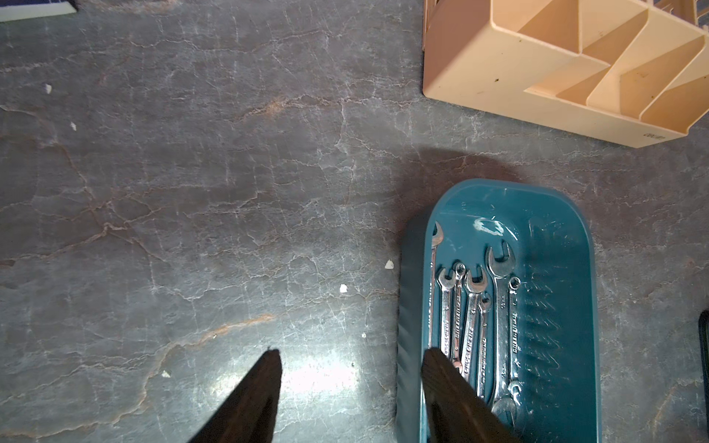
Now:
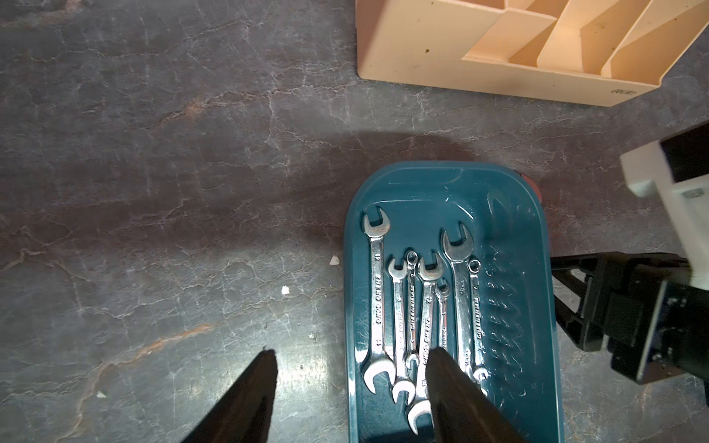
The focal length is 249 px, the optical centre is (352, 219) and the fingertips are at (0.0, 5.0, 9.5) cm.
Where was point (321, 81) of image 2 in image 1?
[389, 95]
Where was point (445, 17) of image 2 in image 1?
[526, 54]
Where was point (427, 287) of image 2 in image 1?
[472, 298]
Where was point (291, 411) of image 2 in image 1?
[340, 407]
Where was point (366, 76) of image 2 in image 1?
[429, 95]
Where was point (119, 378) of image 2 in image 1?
[184, 359]
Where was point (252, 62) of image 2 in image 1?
[329, 70]
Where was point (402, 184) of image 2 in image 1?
[463, 198]
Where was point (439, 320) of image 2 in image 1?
[480, 331]
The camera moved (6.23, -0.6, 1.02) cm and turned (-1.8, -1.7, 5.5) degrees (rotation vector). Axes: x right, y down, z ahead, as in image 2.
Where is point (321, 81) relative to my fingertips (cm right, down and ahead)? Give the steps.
In image 1: (389, 95)
Lens distortion: small
With the camera's turn undone = (389, 95) rotated by (1.8, 1.7, -5.5) degrees = (385, 81)
Parallax in x = 385 − 321 = 64 px
Pixels from centre = 385 − 352 = 33 px
Depth = (focal length × move right − pixels from centre × move ahead) / parallax = (249 × 6.23 − 33 × 1.02) / 64 = (1551.27 − 33.66) / 64 = 1517.61 / 64 = 23.7 cm
Right of the camera ≈ -3.0 cm
Down from the camera ≈ -12.2 cm
Offset = (right, down, depth) − fingertips = (-3.0, -12.2, 23.7) − (0.0, 5.0, 9.5) = (-3.0, -17.2, 14.2) cm
Would closing now pinch that exact spot? no
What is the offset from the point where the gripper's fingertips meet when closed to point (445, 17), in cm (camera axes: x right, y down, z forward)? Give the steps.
In image 1: (526, 54)
Lens distortion: small
With the camera's turn undone = (526, 54) rotated by (1.8, 1.7, -5.5) degrees = (524, 22)
Parallax in x = 524 − 445 = 79 px
Pixels from centre = 524 − 352 = 172 px
Depth = (focal length × move right − pixels from centre × move ahead) / parallax = (249 × 6.23 − 172 × 1.02) / 79 = (1551.27 − 175.44) / 79 = 1375.83 / 79 = 17.4 cm
Right of the camera ≈ 6.6 cm
Down from the camera ≈ -13.2 cm
Offset = (right, down, depth) − fingertips = (6.6, -13.2, 17.4) − (0.0, 5.0, 9.5) = (6.6, -18.2, 7.9) cm
Would closing now pinch that exact spot? no
